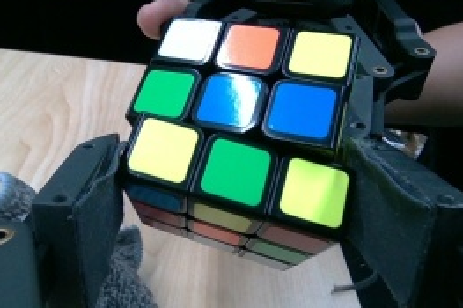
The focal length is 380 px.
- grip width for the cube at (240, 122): 2.1 in
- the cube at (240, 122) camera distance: 4.2 in
